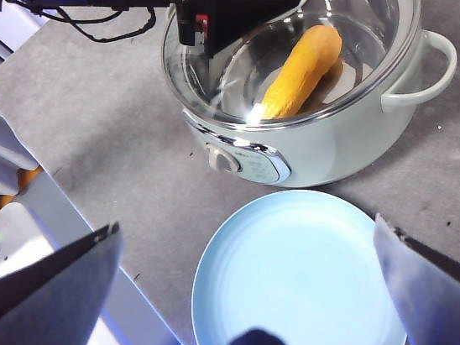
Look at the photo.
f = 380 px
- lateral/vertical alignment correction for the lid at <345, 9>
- Slide 10.5 centimetres to the right and 7.5 centimetres up.
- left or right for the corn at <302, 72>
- Right!
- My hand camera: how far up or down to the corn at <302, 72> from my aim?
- Jog 1.6 centimetres up.
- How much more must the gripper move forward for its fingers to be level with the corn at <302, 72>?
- Approximately 26.9 centimetres.
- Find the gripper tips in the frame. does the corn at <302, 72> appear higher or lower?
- The corn at <302, 72> is higher in the frame.
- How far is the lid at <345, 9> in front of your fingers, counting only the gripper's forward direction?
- 33.3 centimetres forward.
